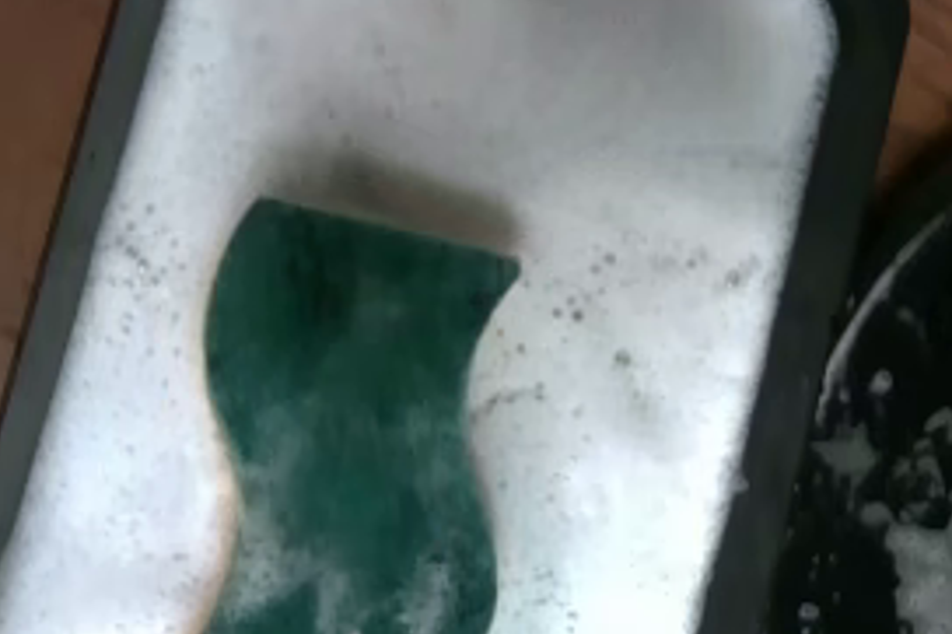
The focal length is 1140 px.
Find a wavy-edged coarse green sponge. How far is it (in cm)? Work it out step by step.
Location: (355, 302)
Opposite edges: (227, 446), (472, 462)
Apparent size = sqrt((472 - 227)^2 + (462 - 446)^2) = 246 px
Actual size: about 6.0 cm
Distance = focal length * actual size / apparent size = 1140 * 6.0 / 246 = 27.8 cm
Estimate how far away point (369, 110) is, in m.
0.289
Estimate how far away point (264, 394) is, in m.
0.268
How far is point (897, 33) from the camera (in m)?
0.303
